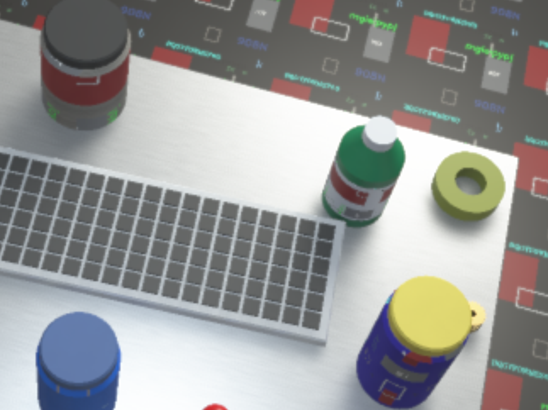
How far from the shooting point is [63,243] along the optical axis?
1186 millimetres

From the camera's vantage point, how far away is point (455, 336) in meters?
1.062

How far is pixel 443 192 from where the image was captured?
1.270 m

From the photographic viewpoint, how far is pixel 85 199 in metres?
1.212

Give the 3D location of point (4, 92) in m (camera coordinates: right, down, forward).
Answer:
(-0.273, -0.114, 1.277)

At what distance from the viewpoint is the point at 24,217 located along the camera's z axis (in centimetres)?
119.3

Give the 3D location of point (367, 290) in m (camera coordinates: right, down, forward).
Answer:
(0.089, 0.082, 1.227)

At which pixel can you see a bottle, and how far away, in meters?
[363, 173], 1.178 meters

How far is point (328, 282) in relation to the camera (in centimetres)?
121.0

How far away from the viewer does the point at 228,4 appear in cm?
222.4

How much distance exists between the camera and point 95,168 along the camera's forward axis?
123.3 centimetres
